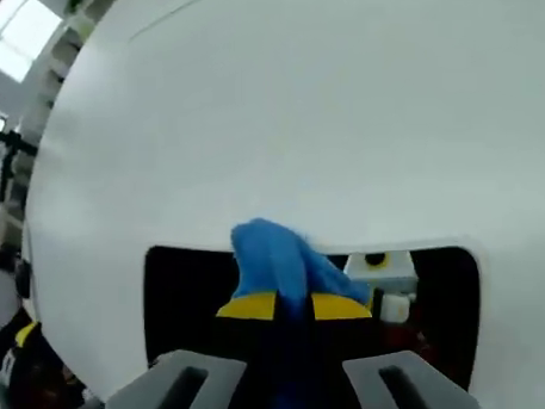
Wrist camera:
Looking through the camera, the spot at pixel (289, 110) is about 169 millimetres away.
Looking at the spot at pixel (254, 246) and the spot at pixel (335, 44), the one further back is the spot at pixel (335, 44).
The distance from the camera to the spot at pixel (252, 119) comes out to 180 millimetres.
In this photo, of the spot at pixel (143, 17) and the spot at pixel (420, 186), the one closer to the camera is the spot at pixel (420, 186).
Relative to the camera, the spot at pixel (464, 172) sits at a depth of 116 millimetres.
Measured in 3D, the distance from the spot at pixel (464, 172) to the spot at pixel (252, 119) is 151 millimetres.
